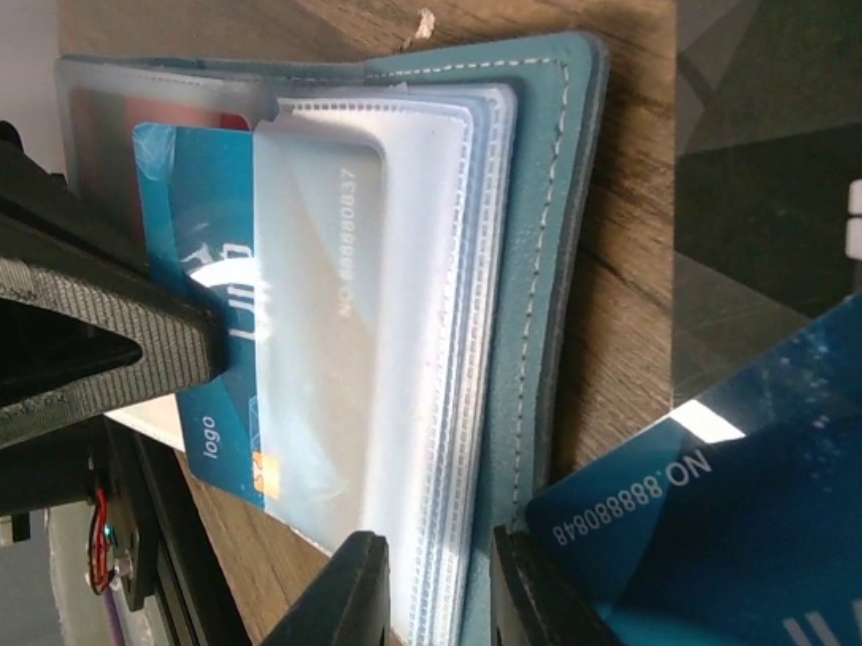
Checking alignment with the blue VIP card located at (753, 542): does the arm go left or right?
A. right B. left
A
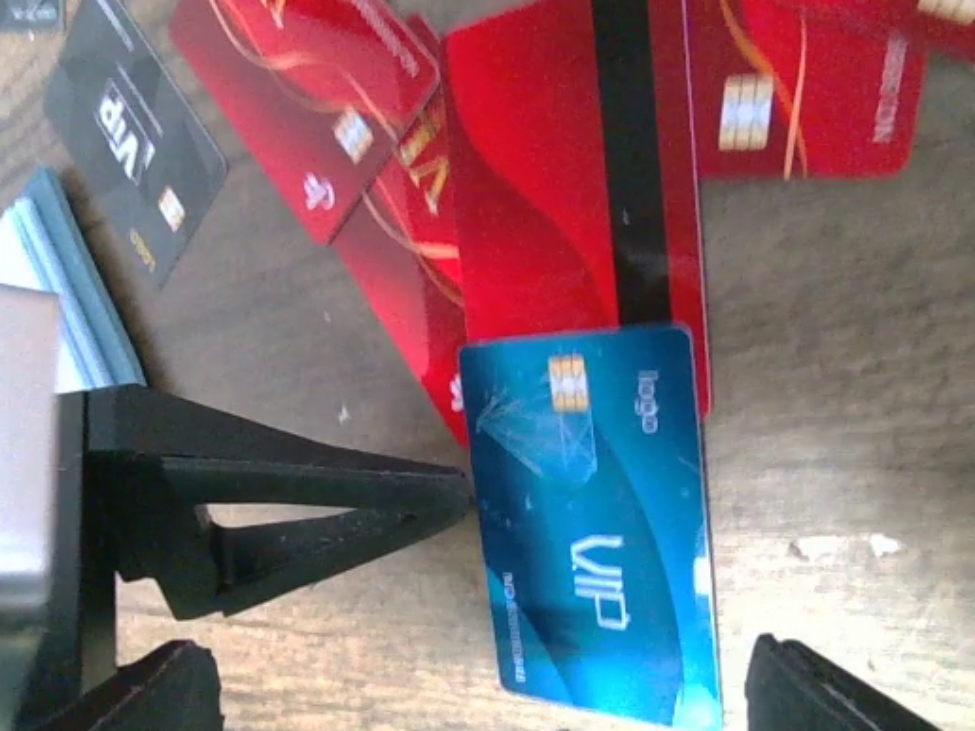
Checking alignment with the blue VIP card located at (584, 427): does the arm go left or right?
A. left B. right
B
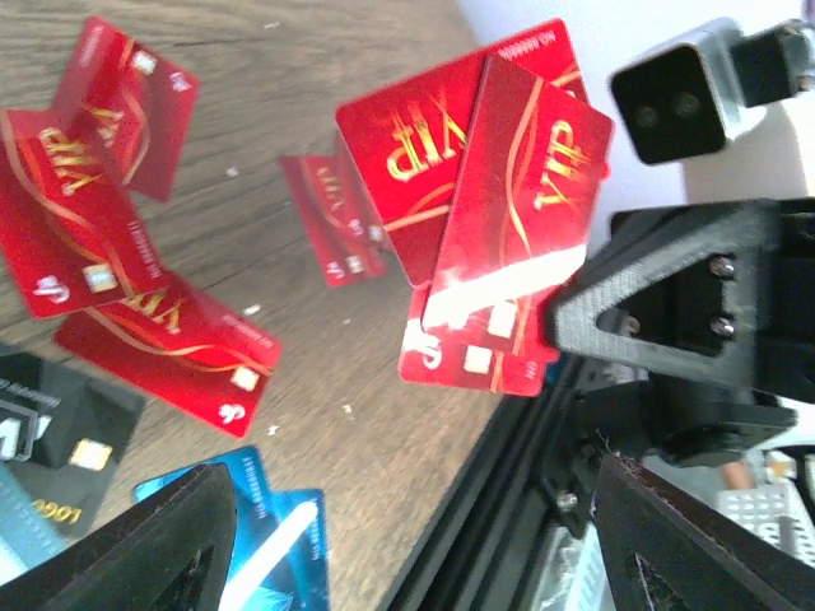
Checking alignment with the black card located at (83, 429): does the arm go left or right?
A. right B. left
B
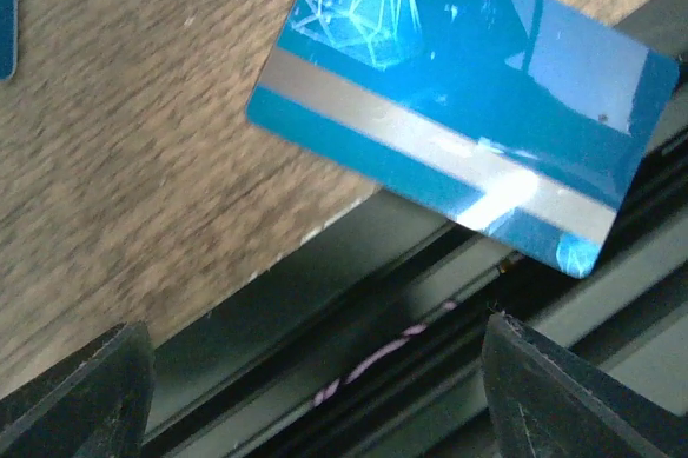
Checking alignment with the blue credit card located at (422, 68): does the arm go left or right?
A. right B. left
A
